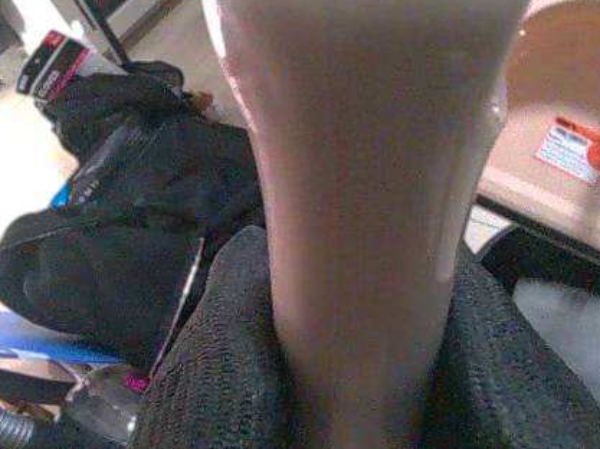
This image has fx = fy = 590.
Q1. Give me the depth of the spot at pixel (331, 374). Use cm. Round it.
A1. around 7 centimetres

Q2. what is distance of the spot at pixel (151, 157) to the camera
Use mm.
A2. around 875 millimetres

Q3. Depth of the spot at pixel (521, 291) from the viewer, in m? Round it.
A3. around 0.65 metres

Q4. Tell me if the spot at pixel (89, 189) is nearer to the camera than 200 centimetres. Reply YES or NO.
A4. YES

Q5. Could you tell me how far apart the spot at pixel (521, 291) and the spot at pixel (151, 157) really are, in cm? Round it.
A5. around 55 centimetres

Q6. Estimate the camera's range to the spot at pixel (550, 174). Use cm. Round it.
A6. around 53 centimetres

